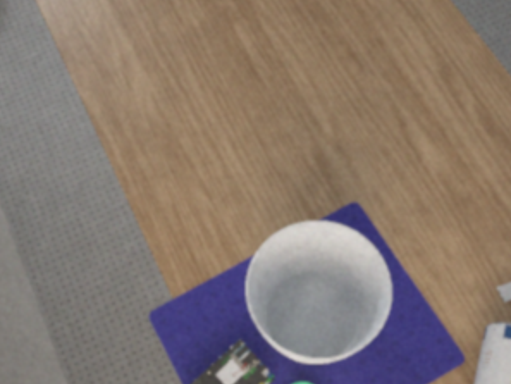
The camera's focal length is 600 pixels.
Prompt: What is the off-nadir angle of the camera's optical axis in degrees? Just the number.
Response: 25

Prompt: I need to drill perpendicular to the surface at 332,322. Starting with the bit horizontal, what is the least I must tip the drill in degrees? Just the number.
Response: 90

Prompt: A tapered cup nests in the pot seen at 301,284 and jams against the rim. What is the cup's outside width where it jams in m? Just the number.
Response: 0.160

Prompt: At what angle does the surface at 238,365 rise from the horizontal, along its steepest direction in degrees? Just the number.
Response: 0

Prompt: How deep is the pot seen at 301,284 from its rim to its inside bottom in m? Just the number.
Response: 0.135

